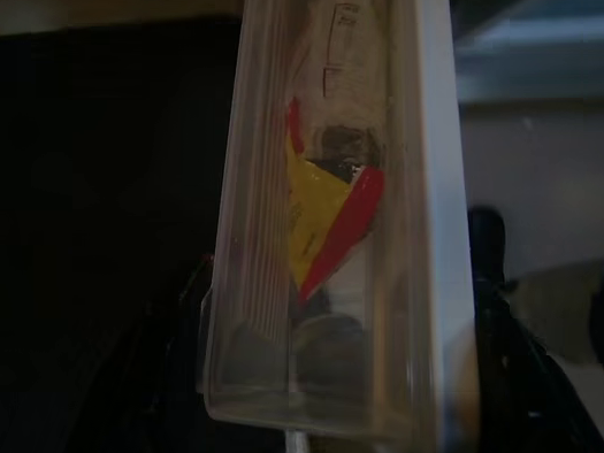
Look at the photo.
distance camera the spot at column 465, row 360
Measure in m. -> It's about 0.080 m away.
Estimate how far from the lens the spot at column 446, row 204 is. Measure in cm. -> Roughly 9.0 cm from the viewpoint.
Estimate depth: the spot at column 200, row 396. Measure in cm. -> That's 9.6 cm.
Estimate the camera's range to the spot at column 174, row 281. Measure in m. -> 0.096 m, roughly.
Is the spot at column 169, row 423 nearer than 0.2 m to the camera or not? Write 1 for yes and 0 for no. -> 1
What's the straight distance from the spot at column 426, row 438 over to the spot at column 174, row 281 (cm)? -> About 5.6 cm, straight-line.
